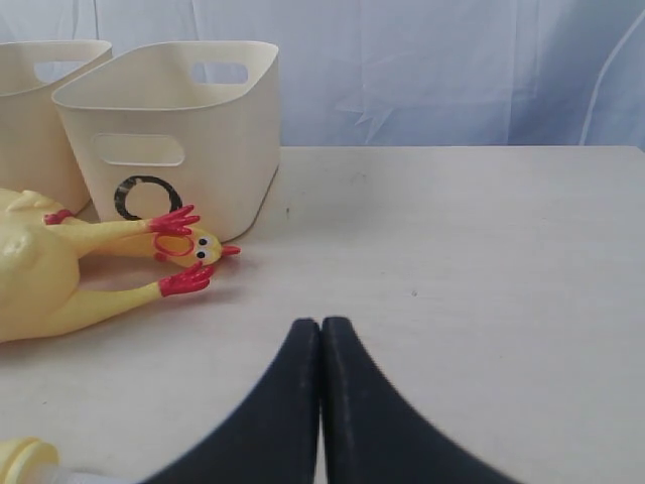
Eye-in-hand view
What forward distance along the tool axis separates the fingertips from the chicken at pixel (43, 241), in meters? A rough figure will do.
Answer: About 0.24 meters.
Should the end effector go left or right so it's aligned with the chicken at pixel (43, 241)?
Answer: Left.
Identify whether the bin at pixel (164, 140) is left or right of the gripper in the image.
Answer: Left.
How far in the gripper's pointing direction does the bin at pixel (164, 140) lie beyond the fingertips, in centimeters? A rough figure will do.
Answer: About 34 centimeters.
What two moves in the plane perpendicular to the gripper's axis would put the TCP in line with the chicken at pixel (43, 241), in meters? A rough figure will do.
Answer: Left 0.20 meters; down 0.07 meters.
